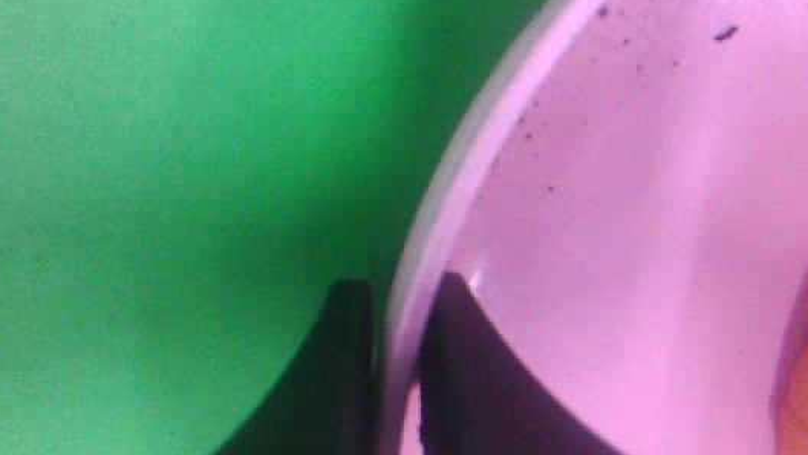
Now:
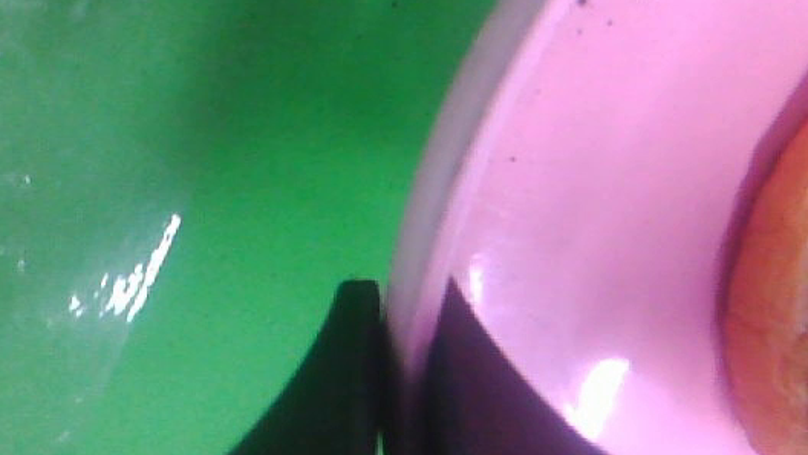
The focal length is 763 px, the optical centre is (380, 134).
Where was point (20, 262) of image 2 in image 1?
out of view
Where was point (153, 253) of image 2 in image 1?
out of view
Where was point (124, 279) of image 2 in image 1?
out of view
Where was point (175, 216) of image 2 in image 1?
out of view
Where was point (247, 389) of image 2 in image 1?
out of view
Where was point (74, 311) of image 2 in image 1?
out of view
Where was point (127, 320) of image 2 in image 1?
out of view
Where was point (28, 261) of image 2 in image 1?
out of view
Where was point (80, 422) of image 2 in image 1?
out of view
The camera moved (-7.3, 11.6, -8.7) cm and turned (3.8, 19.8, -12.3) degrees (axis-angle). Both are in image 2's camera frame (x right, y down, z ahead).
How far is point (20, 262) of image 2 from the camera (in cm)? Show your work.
In image 1: out of view, so can't triangulate
Depth ≈ 17.7 cm
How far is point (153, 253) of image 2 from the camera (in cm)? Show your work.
In image 1: out of view, so can't triangulate
Depth ≈ 19.0 cm
